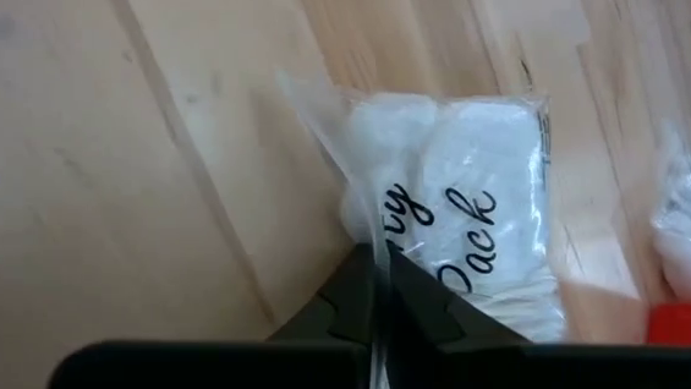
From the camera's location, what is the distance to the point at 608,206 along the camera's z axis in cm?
20.6

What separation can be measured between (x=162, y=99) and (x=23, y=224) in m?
0.035

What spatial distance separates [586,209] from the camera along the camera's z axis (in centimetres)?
19.3

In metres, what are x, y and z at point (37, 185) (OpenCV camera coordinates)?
(-0.057, -0.002, 0.072)

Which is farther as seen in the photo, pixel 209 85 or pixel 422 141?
pixel 422 141

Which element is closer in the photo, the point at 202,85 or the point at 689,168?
the point at 202,85

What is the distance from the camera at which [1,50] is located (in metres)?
0.070

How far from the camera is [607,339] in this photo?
0.195m

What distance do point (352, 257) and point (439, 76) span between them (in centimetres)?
7.8

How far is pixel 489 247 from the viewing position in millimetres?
129

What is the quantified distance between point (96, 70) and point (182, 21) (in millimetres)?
22

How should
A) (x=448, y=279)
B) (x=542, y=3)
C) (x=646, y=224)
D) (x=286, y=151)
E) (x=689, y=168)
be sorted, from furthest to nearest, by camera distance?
(x=689, y=168)
(x=646, y=224)
(x=542, y=3)
(x=448, y=279)
(x=286, y=151)

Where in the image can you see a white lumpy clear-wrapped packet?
(459, 215)

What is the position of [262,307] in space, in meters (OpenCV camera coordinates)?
(-0.020, 0.027, 0.095)

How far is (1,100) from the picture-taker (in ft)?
0.229

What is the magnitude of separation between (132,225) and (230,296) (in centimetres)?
2.6

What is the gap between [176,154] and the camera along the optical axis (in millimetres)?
86

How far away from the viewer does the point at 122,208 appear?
0.080 meters
